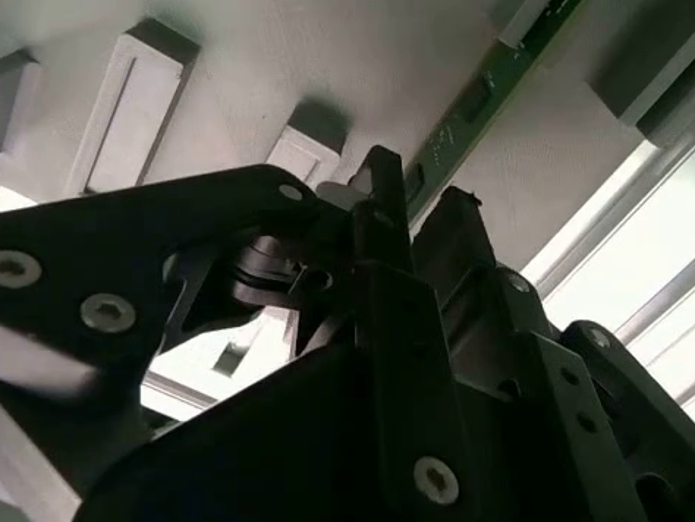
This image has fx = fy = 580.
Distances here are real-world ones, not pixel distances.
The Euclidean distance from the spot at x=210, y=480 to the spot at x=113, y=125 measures 127 mm.
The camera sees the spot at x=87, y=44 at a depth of 160 mm.
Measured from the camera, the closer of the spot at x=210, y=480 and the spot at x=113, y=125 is the spot at x=210, y=480.
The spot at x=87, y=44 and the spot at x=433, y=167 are 101 mm apart.
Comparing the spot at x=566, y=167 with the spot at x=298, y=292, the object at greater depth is the spot at x=566, y=167.
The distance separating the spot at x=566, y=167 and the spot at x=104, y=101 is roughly 132 mm.
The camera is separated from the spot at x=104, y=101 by 158 mm.
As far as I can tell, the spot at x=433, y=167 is 157 mm from the camera.
